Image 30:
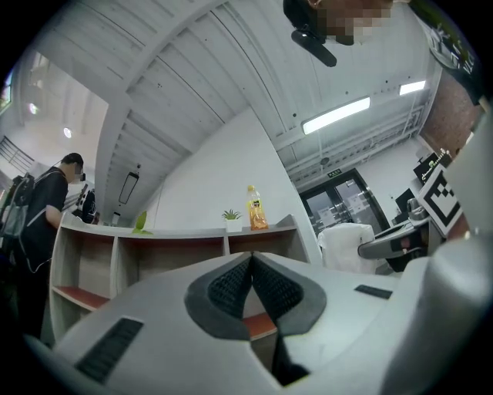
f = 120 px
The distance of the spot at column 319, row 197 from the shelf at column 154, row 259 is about 340 cm.
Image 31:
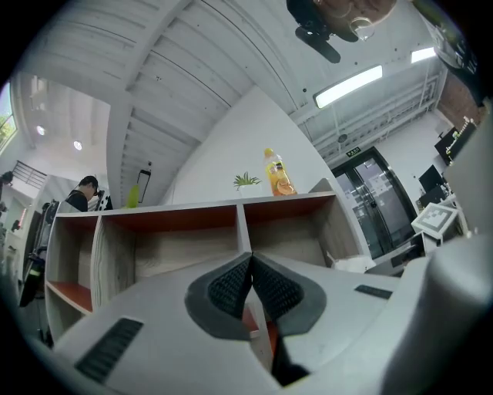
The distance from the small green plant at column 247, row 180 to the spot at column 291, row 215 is 18 cm.
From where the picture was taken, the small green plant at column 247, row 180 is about 28 cm away.
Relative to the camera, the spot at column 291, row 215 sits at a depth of 34 cm.
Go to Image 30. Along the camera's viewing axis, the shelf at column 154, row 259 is 30 cm out.
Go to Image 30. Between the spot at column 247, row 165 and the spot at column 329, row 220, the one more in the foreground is the spot at column 247, row 165.
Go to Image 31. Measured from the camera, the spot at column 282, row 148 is 59 cm away.
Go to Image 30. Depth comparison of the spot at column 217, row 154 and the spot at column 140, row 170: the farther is the spot at column 140, row 170.
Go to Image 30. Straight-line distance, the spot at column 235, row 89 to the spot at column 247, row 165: 109 cm.
